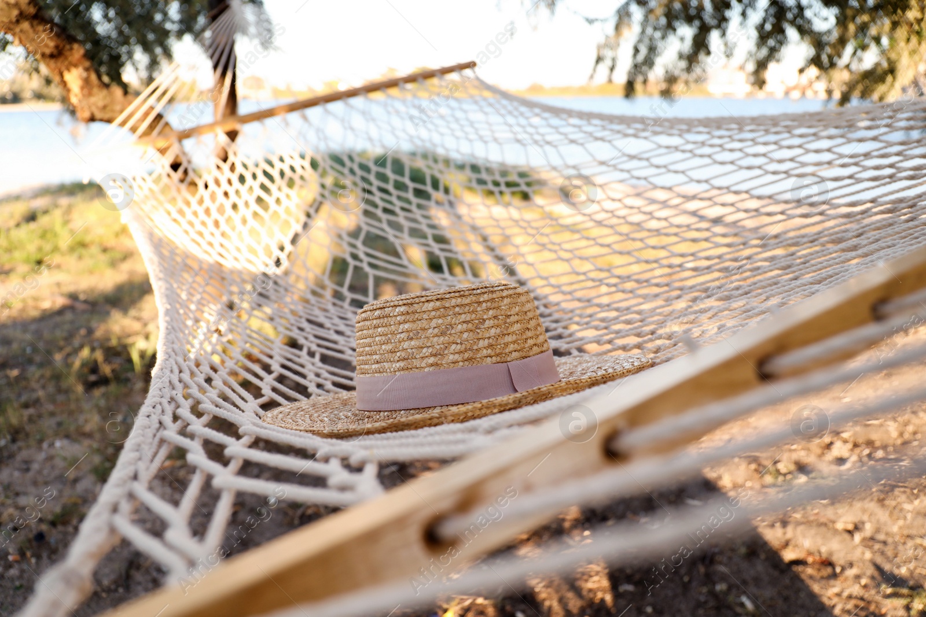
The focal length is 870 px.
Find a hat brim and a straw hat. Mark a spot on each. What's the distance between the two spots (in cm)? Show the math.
Hat brim: pixel (373, 424), depth ≈ 71.5 cm
Straw hat: pixel (448, 362), depth ≈ 76.6 cm
Gap across the image ≈ 7.7 cm
Depth gap = 76.6 − 71.5 = 5.1 cm
Straight-line distance = √(gap across the image² + depth gap²) = √(7.7² + 5.1²) = 9.2 cm
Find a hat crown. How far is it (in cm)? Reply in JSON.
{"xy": [447, 330], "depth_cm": 77.3}
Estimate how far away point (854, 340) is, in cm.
43.1
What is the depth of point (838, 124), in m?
1.02
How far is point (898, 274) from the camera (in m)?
0.44
